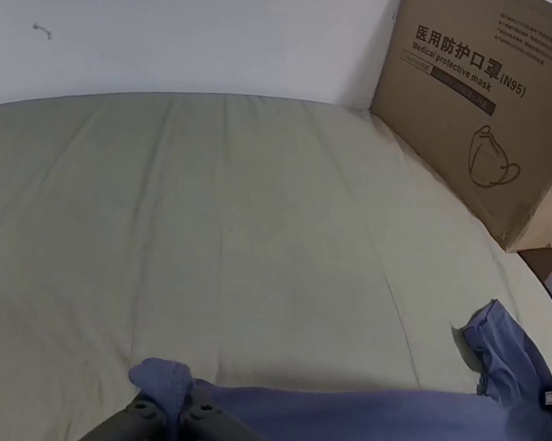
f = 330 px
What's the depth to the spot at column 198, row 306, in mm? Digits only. 308
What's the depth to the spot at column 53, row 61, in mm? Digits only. 584
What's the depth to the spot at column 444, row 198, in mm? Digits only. 674
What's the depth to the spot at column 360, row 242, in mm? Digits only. 461
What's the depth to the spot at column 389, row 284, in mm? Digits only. 414
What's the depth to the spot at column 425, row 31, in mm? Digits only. 753
